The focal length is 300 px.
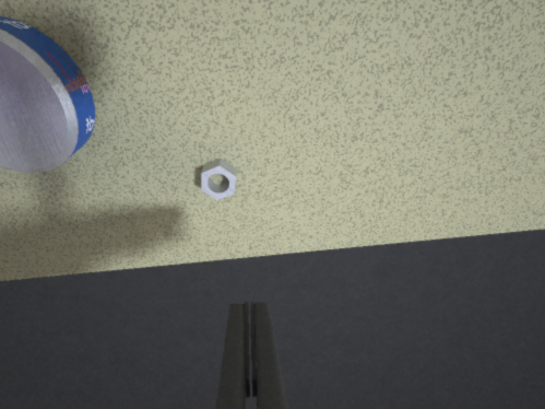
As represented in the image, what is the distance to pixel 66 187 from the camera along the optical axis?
23.2cm

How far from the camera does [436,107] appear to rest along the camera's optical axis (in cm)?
22.2

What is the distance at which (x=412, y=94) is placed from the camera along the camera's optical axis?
0.22m

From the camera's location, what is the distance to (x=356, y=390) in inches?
76.77

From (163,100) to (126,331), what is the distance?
1.59 metres

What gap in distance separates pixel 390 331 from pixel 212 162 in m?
1.68

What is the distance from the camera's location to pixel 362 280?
1350mm

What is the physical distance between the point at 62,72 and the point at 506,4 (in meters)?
0.26

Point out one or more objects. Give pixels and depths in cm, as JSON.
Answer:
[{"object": "can", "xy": [2, 91], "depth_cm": 16.0}, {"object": "nut", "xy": [214, 187], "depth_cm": 23.5}]

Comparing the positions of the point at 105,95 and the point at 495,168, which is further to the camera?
the point at 495,168

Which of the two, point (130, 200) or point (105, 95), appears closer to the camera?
point (105, 95)

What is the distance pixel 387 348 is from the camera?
167.8 cm

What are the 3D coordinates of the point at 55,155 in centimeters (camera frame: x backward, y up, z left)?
(-18.2, 3.0, 13.7)

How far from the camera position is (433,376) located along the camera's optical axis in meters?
1.90

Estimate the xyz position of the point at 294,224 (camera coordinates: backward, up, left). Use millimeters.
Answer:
(-269, -19, -19)

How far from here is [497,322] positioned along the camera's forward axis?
1.60 meters

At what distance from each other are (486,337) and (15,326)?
2.48m
